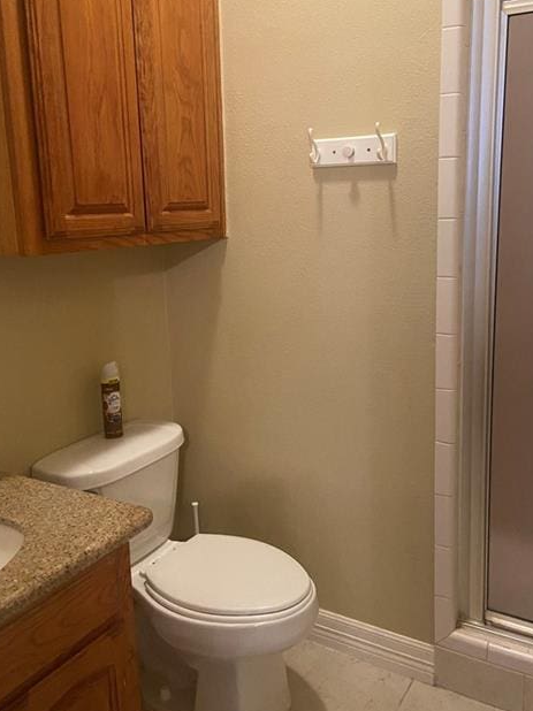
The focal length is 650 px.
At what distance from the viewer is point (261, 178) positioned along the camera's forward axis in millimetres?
1859

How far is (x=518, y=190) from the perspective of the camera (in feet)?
5.54

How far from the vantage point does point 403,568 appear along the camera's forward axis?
6.25 feet

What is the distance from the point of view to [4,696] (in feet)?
3.64

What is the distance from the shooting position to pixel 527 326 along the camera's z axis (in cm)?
175

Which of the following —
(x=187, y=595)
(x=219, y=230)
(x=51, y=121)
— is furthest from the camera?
(x=219, y=230)

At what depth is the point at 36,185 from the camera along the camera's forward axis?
4.57 ft

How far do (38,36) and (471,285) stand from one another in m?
1.19

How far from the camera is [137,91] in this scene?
158 centimetres

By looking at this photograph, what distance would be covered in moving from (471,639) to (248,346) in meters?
1.05

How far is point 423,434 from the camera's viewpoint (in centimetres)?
177

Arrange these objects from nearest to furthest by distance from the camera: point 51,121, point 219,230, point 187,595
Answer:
point 51,121
point 187,595
point 219,230

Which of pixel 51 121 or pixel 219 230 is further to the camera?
pixel 219 230

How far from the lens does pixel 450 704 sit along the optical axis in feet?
6.05

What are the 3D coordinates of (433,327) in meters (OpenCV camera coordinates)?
(0.44, -0.07, 1.69)

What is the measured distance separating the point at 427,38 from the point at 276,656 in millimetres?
1633

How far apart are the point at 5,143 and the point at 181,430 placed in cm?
95

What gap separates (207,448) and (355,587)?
2.10ft

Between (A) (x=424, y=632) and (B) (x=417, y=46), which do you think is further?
(A) (x=424, y=632)

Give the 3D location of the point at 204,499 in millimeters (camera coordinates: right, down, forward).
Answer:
(-212, 492, 2250)

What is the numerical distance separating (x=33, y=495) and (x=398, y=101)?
127 centimetres

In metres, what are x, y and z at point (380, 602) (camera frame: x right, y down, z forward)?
(0.34, 0.74, 1.97)

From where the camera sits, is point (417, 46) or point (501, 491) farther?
point (501, 491)
